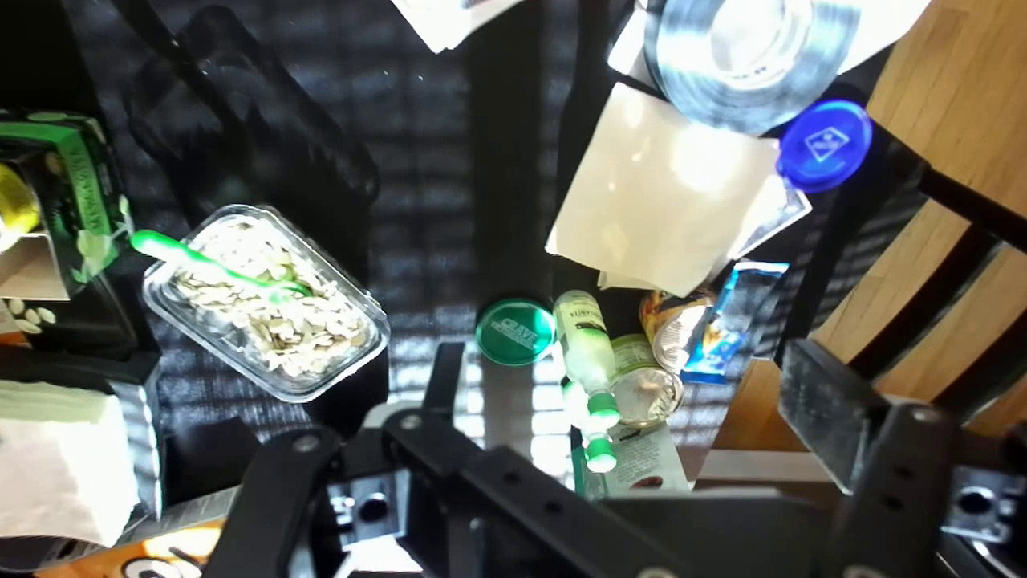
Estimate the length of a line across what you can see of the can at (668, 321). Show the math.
Physical size ≈ 6.2 cm
Opposite edges: (640, 308), (693, 333)
Size in pixels = √((693 - 640)² + (333 - 308)²) = 59 px
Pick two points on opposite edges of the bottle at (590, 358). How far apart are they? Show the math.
Physical size ≈ 4.5 cm
Opposite edges: (565, 365), (613, 353)
Size in pixels = √((613 - 565)² + (365 - 353)²) = 49 px
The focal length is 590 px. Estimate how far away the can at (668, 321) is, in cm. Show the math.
Depth = focal length × physical size / size in pixels = 590 × 6.2 / 59 = 62.0 cm
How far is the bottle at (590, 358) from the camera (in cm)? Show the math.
Depth = focal length × physical size / size in pixels = 590 × 4.5 / 49 = 54.2 cm
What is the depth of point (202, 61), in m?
0.480
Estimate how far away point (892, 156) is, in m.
0.872
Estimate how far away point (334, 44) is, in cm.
48.3
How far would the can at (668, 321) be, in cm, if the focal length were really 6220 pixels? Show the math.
Depth = focal length × physical size / size in pixels = 6220 × 6.2 / 59 = 653.6 cm
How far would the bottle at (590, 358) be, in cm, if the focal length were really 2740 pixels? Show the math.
Depth = focal length × physical size / size in pixels = 2740 × 4.5 / 49 = 251.6 cm
